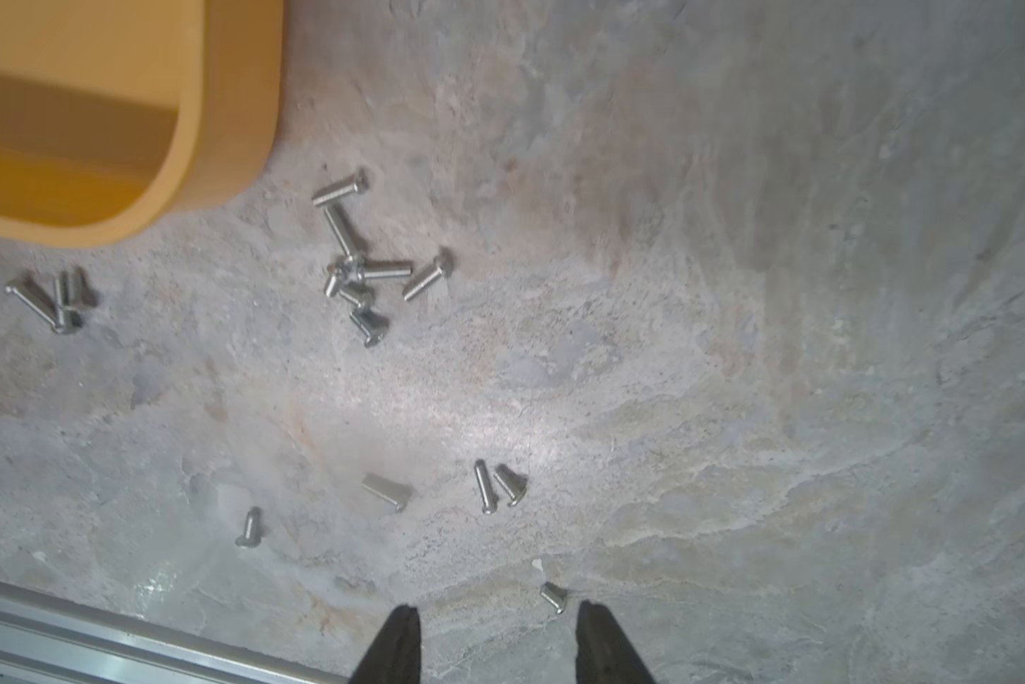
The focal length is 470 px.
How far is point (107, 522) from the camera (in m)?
0.26
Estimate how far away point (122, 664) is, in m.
0.28
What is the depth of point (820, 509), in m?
0.22
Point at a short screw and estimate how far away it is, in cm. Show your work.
Location: (478, 467)
Edges: (480, 459), (491, 513)
Size in pixels = √((491 - 480)² + (513 - 459)²) = 55 px
Physical size ≈ 2.5 cm
Depth = focal length × physical size / size in pixels = 470 × 2.5 / 55 = 21.4 cm
